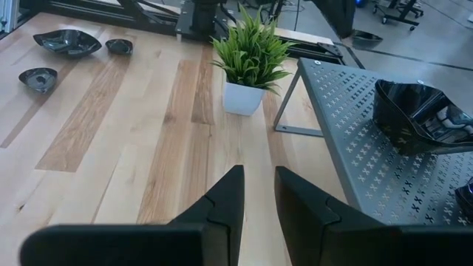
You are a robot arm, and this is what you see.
If I flick the glossy black wavy-rimmed mini plate seen at column 119, row 45 sideways toward whichever left-or-right border of the image is farthest, does it go left or right?
Answer:
right
Which side edge of the image is the glossy black wavy-rimmed mini plate seen at column 119, row 45 not close to, left or right?
Answer:
right
